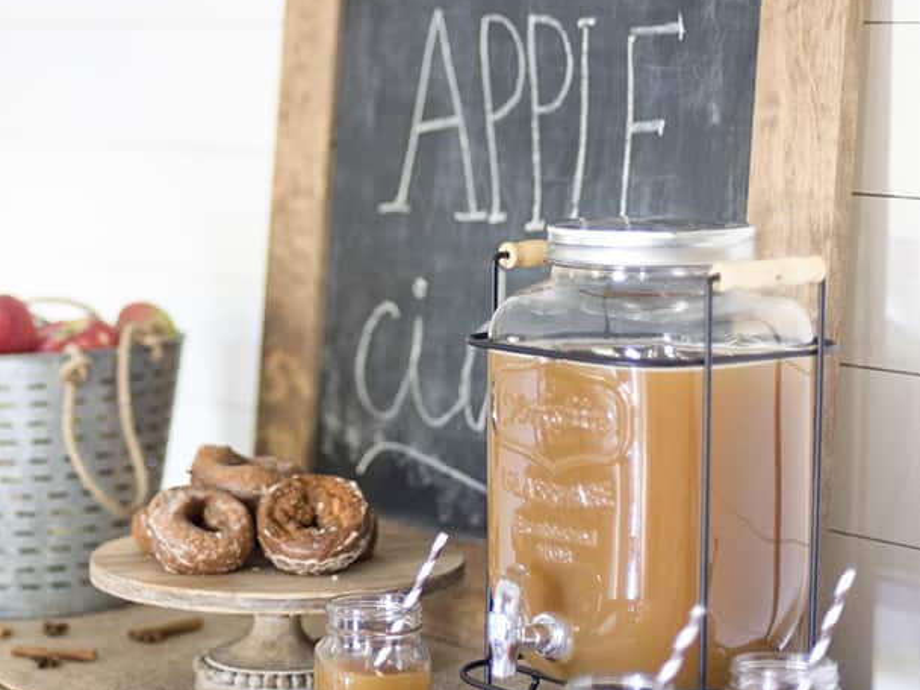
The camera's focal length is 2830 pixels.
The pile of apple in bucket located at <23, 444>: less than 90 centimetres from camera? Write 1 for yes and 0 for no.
0

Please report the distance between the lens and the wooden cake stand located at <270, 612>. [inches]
Estimated at 77.9 inches.

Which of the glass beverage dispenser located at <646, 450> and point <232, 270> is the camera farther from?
Point <232, 270> is more distant.

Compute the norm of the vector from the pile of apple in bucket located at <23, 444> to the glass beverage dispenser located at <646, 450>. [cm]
Straight line: 64.1 centimetres.

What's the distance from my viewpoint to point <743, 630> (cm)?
I'd say 182.7 centimetres.

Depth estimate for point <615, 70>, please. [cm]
Looks like 217.1 centimetres.

